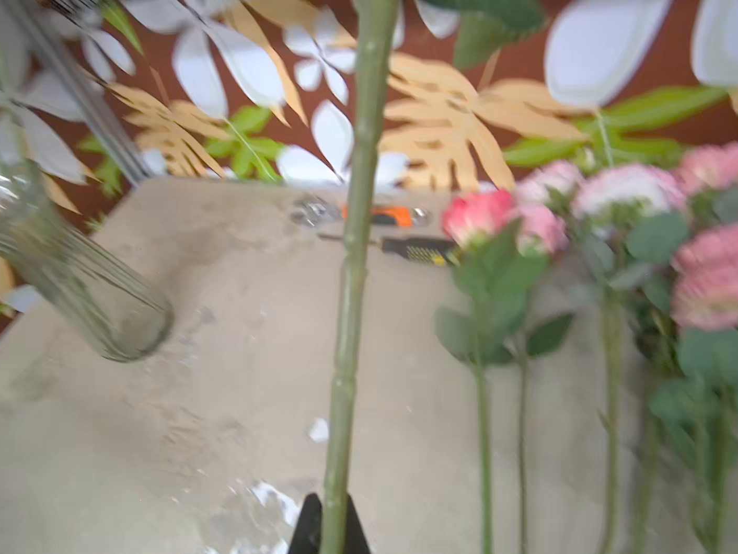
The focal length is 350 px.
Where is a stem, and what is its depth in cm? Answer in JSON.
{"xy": [610, 356], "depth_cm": 31.0}
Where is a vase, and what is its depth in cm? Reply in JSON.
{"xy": [102, 295], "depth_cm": 38.5}
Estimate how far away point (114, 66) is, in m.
0.586
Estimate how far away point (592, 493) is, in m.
0.265
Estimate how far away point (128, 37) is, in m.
0.532
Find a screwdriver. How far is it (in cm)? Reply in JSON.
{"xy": [433, 251], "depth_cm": 39.8}
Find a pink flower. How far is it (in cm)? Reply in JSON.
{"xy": [715, 166], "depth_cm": 29.1}
